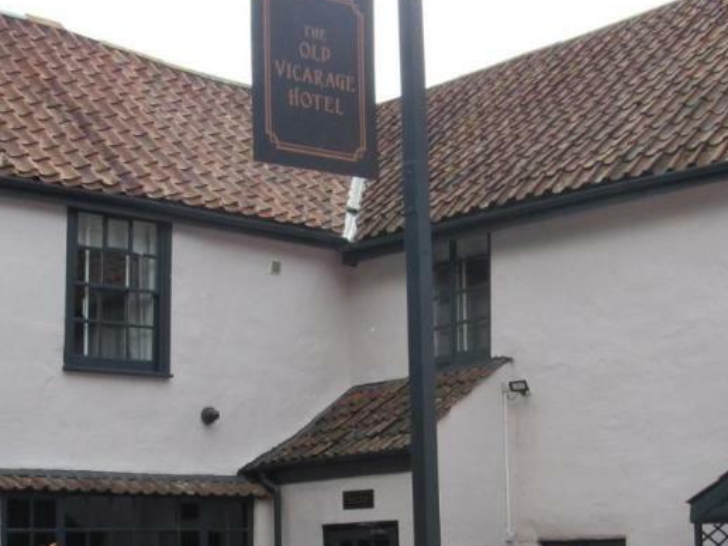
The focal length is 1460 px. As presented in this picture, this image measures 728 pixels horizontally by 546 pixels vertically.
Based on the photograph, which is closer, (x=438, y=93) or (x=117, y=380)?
(x=117, y=380)

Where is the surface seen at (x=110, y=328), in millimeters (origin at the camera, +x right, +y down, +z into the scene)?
(-2609, 571, 14931)

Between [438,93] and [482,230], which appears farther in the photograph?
[438,93]

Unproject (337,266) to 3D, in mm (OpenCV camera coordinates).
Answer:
(-319, -72, 17292)

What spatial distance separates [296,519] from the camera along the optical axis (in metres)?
15.4

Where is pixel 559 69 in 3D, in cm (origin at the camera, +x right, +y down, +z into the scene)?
(234, -243, 1782)

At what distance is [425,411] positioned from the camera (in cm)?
856

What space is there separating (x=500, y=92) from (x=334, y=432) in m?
5.15

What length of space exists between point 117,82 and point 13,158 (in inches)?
137

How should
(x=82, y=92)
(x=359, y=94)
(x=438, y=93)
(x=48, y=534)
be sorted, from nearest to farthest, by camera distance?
1. (x=359, y=94)
2. (x=48, y=534)
3. (x=82, y=92)
4. (x=438, y=93)

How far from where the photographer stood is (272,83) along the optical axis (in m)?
9.05

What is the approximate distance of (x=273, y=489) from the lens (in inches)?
617

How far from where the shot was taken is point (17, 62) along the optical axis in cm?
1615

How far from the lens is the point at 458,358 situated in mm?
15841

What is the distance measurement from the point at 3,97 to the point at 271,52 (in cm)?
688

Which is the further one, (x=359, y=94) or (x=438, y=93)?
(x=438, y=93)

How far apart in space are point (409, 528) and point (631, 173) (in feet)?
13.2

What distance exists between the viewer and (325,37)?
30.7 feet

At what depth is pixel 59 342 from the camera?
1426cm

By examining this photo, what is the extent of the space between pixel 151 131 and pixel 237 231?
158 centimetres

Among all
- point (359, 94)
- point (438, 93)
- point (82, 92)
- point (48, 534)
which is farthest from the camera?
point (438, 93)

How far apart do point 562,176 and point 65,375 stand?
5.35 m

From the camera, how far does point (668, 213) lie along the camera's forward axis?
556 inches
